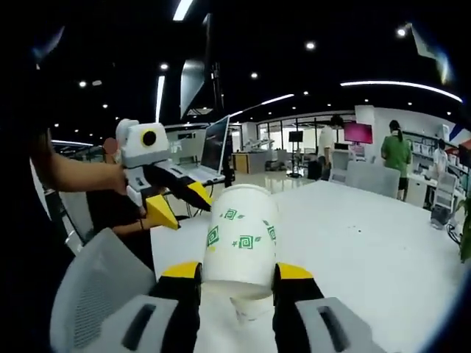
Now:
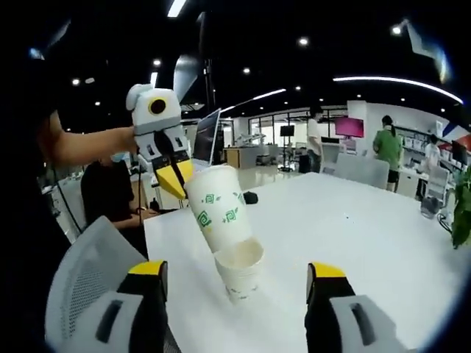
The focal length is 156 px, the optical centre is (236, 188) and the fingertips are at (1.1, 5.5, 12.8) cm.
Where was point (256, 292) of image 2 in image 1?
[265, 312]
